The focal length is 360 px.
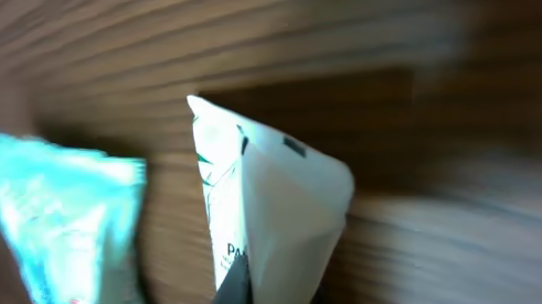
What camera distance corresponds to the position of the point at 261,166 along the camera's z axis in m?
0.07

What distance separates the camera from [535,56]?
2.74 inches

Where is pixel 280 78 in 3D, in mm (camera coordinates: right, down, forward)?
(3, -20, 97)

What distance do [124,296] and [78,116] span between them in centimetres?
8.4

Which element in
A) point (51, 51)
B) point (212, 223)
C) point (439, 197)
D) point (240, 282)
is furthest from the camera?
point (51, 51)

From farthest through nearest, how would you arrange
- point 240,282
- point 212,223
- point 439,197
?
point 212,223
point 439,197
point 240,282

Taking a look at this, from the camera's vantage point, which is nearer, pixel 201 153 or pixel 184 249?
pixel 201 153

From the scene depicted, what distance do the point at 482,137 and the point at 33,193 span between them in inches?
6.26

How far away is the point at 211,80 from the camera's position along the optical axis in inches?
4.26

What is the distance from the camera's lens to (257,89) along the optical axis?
10.2cm

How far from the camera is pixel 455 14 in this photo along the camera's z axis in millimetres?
73

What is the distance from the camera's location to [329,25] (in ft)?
0.28

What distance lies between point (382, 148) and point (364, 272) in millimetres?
43

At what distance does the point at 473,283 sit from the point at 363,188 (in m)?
0.04

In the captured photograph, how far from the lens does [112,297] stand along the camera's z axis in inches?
6.17

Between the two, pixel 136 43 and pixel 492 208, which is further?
pixel 136 43

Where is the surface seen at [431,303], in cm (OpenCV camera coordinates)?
(4.7, 4.4, 10.5)

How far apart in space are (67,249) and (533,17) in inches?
6.66

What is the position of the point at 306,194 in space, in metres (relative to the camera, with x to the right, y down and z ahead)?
(0.007, 0.008, 0.070)

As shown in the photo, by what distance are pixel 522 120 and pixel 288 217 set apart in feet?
0.18

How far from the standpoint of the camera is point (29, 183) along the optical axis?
5.66 inches

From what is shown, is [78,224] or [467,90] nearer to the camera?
[467,90]

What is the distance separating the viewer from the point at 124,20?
0.374ft
